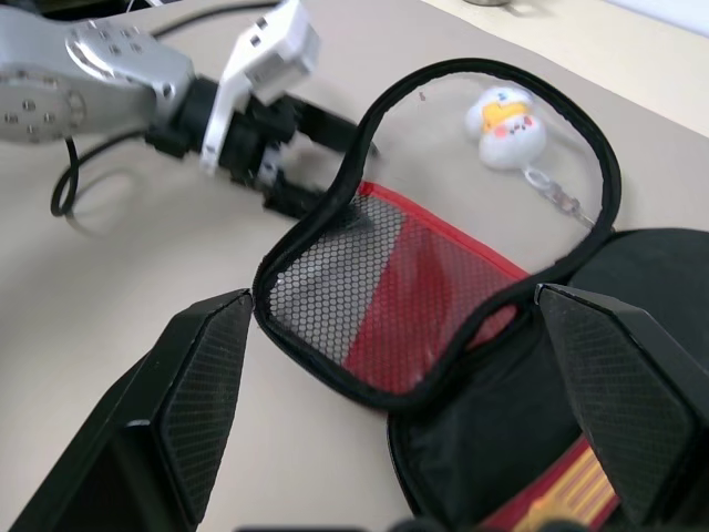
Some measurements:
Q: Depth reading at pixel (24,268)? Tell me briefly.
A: Roughly 28.1 cm.
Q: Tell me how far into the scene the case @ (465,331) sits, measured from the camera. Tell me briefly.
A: I'd estimate 23.9 cm.
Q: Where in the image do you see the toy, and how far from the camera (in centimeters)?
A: (505,129), 32.6 cm
